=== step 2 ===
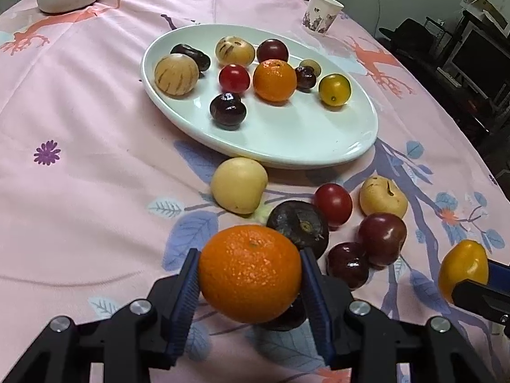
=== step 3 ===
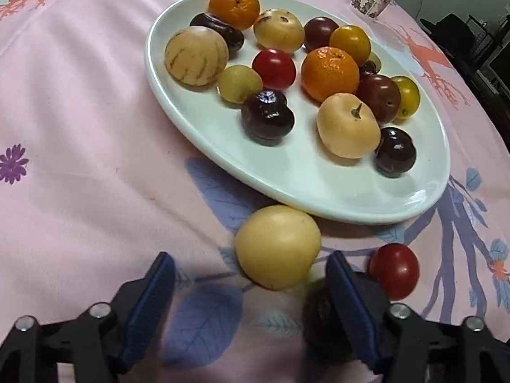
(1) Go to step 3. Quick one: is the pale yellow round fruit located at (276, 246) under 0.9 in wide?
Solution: No.
